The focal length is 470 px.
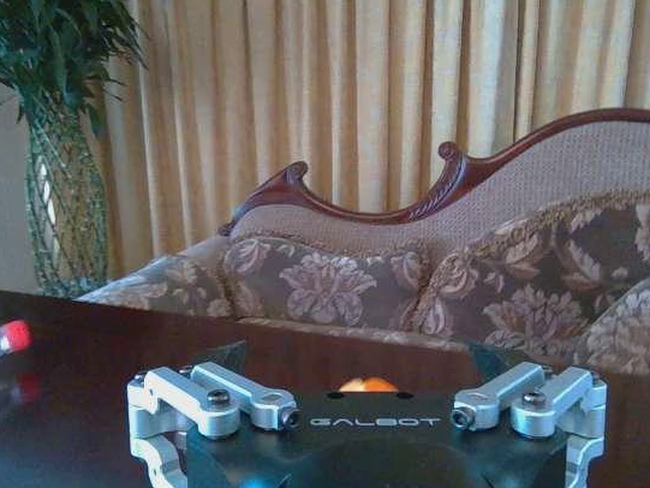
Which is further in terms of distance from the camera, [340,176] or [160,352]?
[340,176]

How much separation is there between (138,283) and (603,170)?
1.458 metres

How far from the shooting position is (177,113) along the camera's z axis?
2.475m

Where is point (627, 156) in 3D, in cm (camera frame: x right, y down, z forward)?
(92.5, -26.7, 140.5)

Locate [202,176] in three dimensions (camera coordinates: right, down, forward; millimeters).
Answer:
(-658, -367, 2550)

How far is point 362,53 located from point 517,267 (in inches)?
50.41

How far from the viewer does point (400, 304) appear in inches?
59.41

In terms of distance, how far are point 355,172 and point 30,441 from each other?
2.016 m

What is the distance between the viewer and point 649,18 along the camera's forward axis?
1.790m

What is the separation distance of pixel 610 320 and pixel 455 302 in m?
0.446

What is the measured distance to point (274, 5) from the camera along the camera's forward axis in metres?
2.203

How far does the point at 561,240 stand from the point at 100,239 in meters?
1.854

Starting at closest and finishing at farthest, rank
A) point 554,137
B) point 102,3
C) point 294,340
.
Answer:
point 294,340 → point 554,137 → point 102,3

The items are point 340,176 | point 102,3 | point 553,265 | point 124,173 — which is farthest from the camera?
point 124,173

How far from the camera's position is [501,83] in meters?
1.949

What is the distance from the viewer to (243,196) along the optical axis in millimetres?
2534

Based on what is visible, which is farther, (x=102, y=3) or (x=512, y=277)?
(x=102, y=3)

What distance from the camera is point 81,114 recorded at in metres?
2.025

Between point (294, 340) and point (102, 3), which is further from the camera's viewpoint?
point (102, 3)

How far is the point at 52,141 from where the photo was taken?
191.3cm

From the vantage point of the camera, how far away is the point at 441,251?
158.8 cm

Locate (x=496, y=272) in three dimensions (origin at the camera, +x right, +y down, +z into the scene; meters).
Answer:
(0.501, 0.082, 1.361)

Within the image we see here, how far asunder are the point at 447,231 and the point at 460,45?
88.1cm
